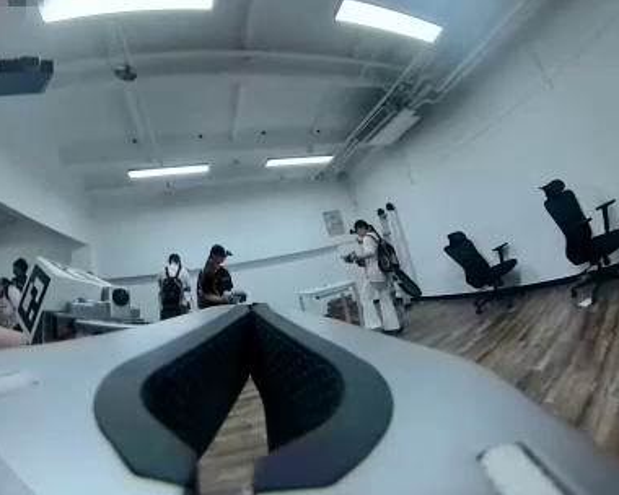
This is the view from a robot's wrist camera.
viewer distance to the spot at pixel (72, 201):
2873 mm
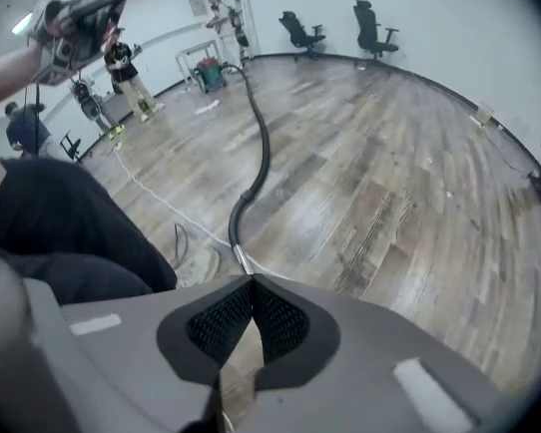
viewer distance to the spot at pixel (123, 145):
1356 mm
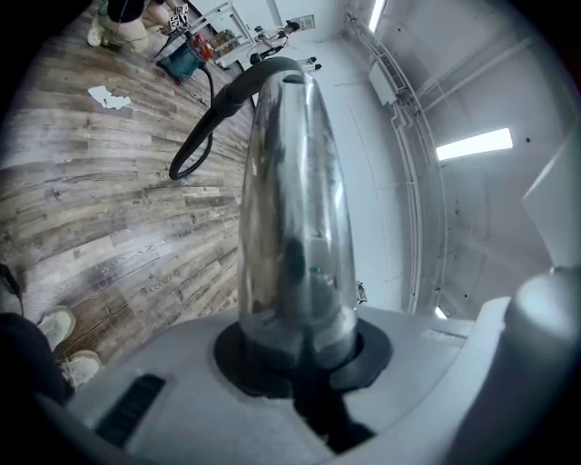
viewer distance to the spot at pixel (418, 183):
2262 mm
